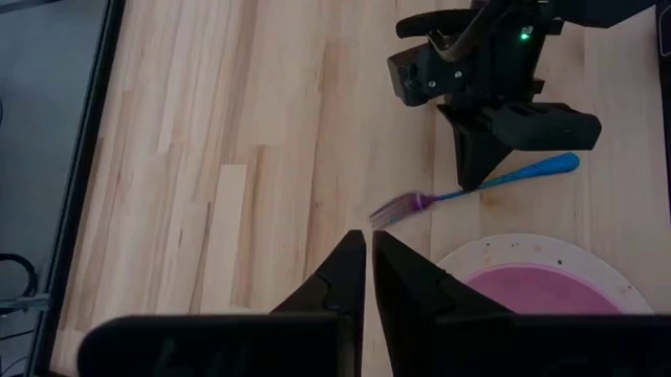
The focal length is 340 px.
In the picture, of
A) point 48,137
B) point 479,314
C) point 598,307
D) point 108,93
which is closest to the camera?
point 479,314

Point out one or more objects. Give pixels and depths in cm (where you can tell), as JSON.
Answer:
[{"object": "fork", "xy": [460, 193]}, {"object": "handle", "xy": [541, 168], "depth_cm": 32.9}]

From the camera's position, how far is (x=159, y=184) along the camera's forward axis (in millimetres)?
480

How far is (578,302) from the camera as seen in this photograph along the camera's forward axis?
29.5 centimetres

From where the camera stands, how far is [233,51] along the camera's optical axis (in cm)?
48.2

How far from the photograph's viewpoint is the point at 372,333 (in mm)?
353

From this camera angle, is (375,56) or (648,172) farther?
(375,56)

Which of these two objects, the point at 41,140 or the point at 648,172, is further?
the point at 41,140

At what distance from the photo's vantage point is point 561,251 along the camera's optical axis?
1.018 feet

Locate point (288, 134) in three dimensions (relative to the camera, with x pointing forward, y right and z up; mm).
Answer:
(427, -62, 72)

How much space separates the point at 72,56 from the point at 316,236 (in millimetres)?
2405

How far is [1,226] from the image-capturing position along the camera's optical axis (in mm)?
1924

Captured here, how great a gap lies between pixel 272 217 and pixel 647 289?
0.372 metres

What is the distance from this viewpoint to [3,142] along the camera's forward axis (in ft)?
6.752

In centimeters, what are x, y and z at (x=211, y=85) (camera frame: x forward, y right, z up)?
(48.3, -18.1, 15.3)

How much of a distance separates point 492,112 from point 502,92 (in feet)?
0.074

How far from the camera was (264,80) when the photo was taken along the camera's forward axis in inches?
17.90

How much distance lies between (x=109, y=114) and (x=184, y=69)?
15.3cm
